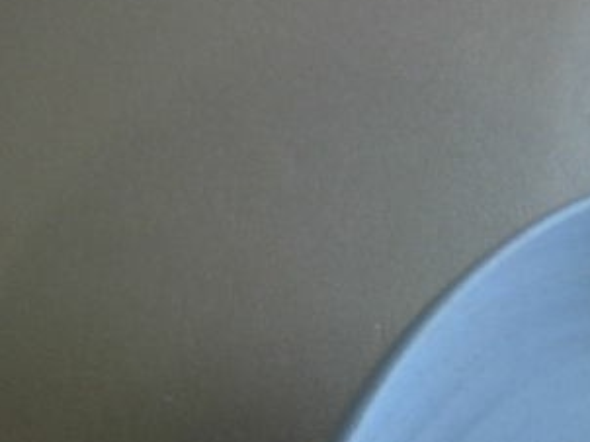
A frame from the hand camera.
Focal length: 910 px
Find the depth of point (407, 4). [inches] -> 10.3 in, roughly.
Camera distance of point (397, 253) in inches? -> 9.9 in, roughly.
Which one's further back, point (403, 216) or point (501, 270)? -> I'd go with point (403, 216).
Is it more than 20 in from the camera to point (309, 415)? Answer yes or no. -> no
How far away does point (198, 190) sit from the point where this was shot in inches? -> I'd say 8.8 in.
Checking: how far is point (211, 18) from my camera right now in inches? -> Roughly 9.1 in from the viewpoint.
